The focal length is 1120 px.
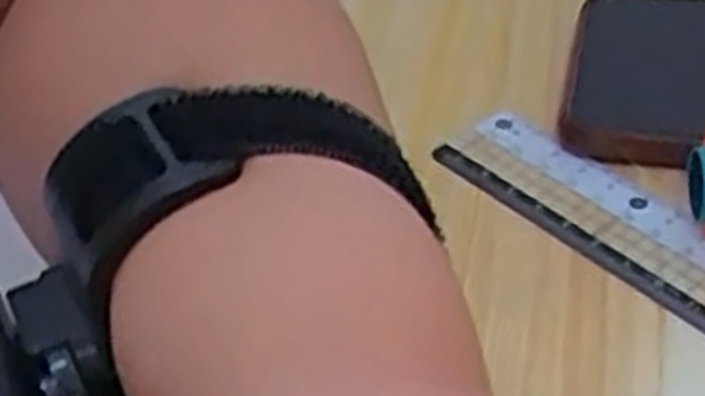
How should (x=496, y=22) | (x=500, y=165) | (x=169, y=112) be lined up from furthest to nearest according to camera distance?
(x=496, y=22) > (x=500, y=165) > (x=169, y=112)

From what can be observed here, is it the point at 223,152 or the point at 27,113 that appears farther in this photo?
the point at 27,113

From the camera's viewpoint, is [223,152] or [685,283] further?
[685,283]

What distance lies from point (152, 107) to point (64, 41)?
0.141 ft

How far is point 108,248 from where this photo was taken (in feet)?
0.634

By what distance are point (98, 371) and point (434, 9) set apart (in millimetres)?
209

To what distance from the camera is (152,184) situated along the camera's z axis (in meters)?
0.192

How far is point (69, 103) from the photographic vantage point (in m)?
0.237

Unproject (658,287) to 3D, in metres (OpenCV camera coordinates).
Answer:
(0.073, 0.021, 0.260)

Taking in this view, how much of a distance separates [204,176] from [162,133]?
1.5 centimetres

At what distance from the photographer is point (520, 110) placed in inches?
12.53

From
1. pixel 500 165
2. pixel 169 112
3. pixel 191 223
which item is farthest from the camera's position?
pixel 500 165

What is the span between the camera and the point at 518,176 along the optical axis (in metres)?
0.295

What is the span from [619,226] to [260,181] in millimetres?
118

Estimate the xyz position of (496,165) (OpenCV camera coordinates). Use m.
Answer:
(0.039, -0.009, 0.301)

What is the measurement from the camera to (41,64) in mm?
245

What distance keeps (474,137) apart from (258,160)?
127 millimetres

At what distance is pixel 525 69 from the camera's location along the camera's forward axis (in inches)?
12.98

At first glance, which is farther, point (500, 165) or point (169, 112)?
point (500, 165)

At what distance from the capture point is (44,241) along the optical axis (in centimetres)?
25.9

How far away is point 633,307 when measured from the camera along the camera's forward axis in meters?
0.260

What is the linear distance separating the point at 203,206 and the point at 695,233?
13.7 cm

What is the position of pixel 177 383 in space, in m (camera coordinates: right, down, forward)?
(-0.026, 0.027, 0.168)
